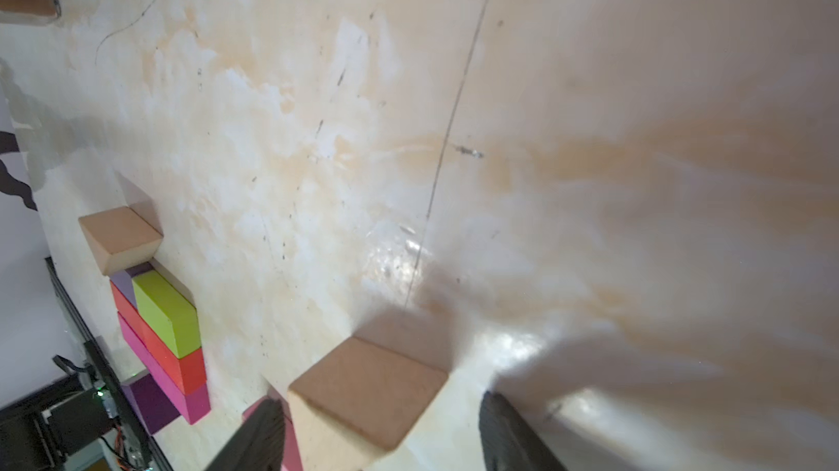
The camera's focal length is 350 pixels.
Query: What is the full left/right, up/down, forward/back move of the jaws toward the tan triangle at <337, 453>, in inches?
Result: 0.5 to the left, 0.3 down, 0.2 back
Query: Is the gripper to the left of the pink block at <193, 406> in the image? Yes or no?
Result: No.
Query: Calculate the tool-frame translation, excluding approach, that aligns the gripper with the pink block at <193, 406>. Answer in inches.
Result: 5.3 to the left, 5.2 down
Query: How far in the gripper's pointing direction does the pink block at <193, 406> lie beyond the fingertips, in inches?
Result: 3.9
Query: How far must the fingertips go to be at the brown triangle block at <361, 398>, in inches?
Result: 0.3
